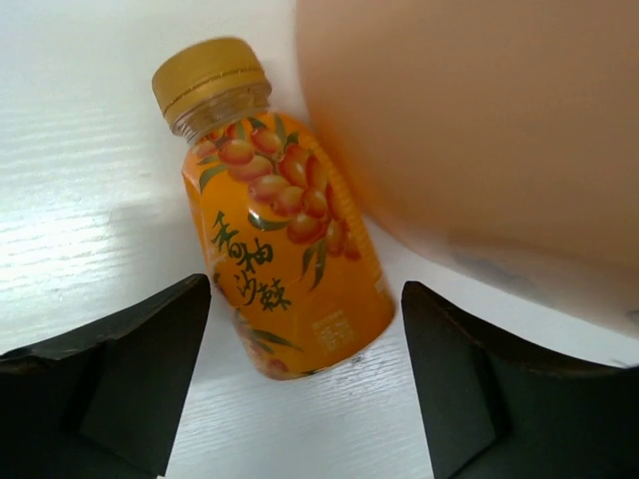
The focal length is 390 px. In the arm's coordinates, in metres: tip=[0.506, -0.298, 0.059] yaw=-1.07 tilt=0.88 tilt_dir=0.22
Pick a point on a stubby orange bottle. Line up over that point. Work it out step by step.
Stubby orange bottle: at (287, 248)
Going straight down, the gripper lands at: (303, 287)
Gap right in the picture ≈ -0.014 m
Gap up in the picture ≈ 0.017 m
Picture right, in the arm's axes = (cos(yaw), sin(yaw)) = (cos(-1.07), sin(-1.07)) = (0.480, -0.877)
Picture up, in the arm's axes = (-sin(yaw), cos(yaw)) = (0.877, 0.480)
Move = gap right × picture right + gap up × picture up = -0.014 × (0.480, -0.877) + 0.017 × (0.877, 0.480) = (0.008, 0.020) m
Goal = tip + move = (0.506, -0.298) + (0.008, 0.020) = (0.514, -0.278) m
Distance to move = √(0.008² + 0.020²) = 0.022 m
Lined up before moving (within 0.02 m)? 0.022 ≥ 0.02, so no
